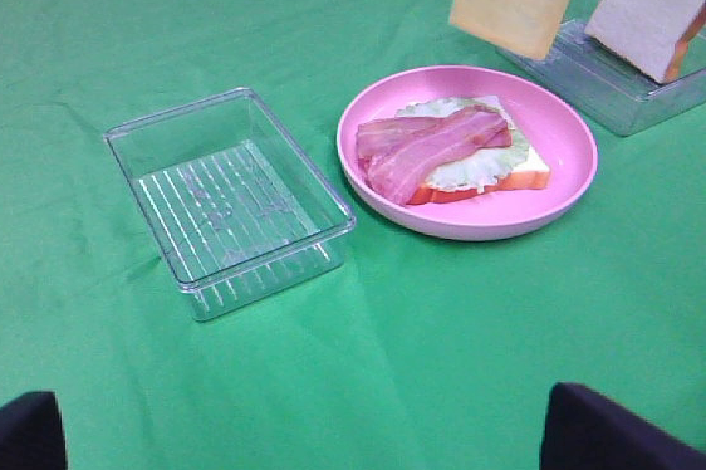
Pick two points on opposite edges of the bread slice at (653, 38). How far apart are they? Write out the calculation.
Actual span ≈ 9.7 cm
Edges: (594, 38), (692, 38)
Span in the image = 692 − 594 = 98 px
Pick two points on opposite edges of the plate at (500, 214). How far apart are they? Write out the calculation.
Actual span ≈ 20.9 cm
Edges: (338, 152), (597, 152)
Span in the image = 597 − 338 = 259 px
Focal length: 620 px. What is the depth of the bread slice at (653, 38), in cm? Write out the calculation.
Depth = focal length × actual span ÷ span in the image = 620 × 9.7 ÷ 98 = 61.4 cm
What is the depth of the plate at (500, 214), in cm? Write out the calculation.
Depth = focal length × actual span ÷ span in the image = 620 × 20.9 ÷ 259 = 50.0 cm
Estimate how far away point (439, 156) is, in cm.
50.3
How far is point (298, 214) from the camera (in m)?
0.506
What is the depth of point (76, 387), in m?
0.409
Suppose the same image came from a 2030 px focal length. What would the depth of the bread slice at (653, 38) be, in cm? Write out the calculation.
Depth = focal length × actual span ÷ span in the image = 2030 × 9.7 ÷ 98 = 200.9 cm
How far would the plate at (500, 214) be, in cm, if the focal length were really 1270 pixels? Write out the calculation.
Depth = focal length × actual span ÷ span in the image = 1270 × 20.9 ÷ 259 = 102.5 cm
